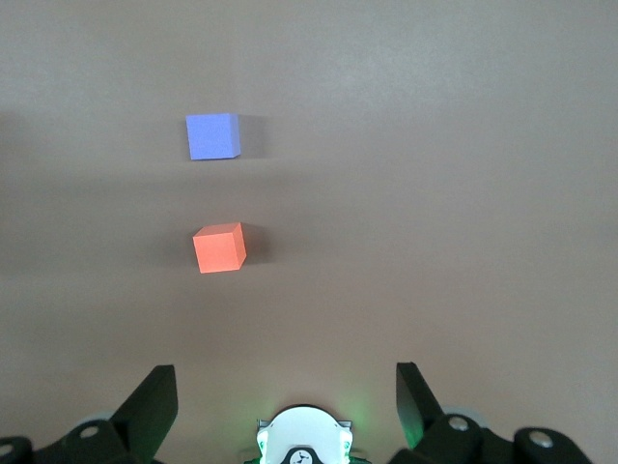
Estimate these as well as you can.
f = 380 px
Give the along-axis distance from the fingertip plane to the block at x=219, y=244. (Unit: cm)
roughly 40.2 cm
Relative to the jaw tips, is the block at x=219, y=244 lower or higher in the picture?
higher
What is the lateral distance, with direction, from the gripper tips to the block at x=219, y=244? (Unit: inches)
left by 4.9 in
